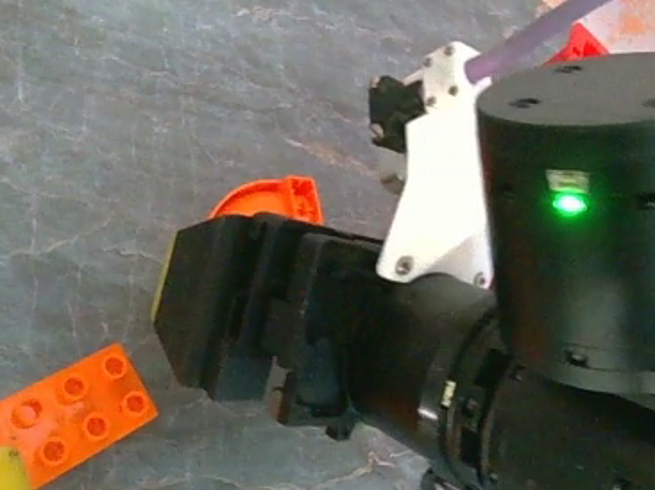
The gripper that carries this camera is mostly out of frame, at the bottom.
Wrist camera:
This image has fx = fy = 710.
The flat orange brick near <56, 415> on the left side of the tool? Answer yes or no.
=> yes
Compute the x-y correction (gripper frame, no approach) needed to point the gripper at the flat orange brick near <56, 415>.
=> Move 10.8 centimetres left and 9.4 centimetres down.
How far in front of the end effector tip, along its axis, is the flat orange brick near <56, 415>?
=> 11.8 centimetres or so.
